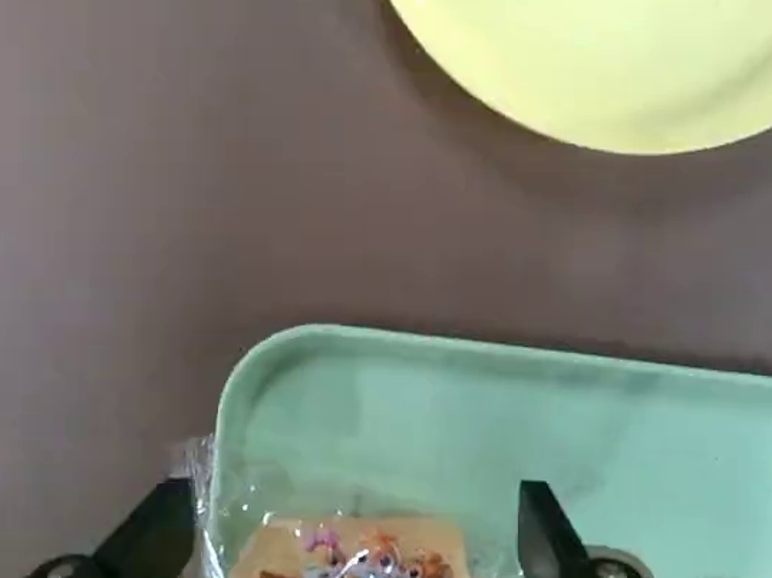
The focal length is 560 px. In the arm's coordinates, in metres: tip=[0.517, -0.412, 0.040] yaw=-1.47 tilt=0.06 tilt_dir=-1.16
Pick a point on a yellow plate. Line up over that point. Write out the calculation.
Yellow plate: at (633, 55)
Where the gripper would land: (360, 440)
Error right in the image ≈ 0.090 m
Error up in the image ≈ 0.130 m
Image right, in the arm's axes = (cos(yaw), sin(yaw)) = (cos(-1.47), sin(-1.47)) = (0.101, -0.995)
Image up, in the arm's axes = (-sin(yaw), cos(yaw)) = (0.995, 0.101)
Move = error right × image right + error up × image up = 0.090 × (0.101, -0.995) + 0.130 × (0.995, 0.101) = (0.138, -0.076) m
Target = tip + move = (0.517, -0.412) + (0.138, -0.076) = (0.655, -0.488) m
Length of the move = √(0.138² + (-0.076)²) = 0.158 m
Already lined up (within 0.02 m)? 0.158 ≥ 0.02, so no
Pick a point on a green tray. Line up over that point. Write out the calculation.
Green tray: at (706, 472)
Where the gripper would land: (360, 440)
Error right in the image ≈ 0.125 m
Error up in the image ≈ -0.015 m
Image right, in the arm's axes = (cos(yaw), sin(yaw)) = (cos(-1.47), sin(-1.47)) = (0.101, -0.995)
Image up, in the arm's axes = (-sin(yaw), cos(yaw)) = (0.995, 0.101)
Move = error right × image right + error up × image up = 0.125 × (0.101, -0.995) + (-0.015) × (0.995, 0.101) = (-0.002, -0.126) m
Target = tip + move = (0.517, -0.412) + (-0.002, -0.126) = (0.515, -0.538) m
Length of the move = √((-0.002)² + (-0.126)²) = 0.126 m
Already lined up (within 0.02 m)? 0.126 ≥ 0.02, so no
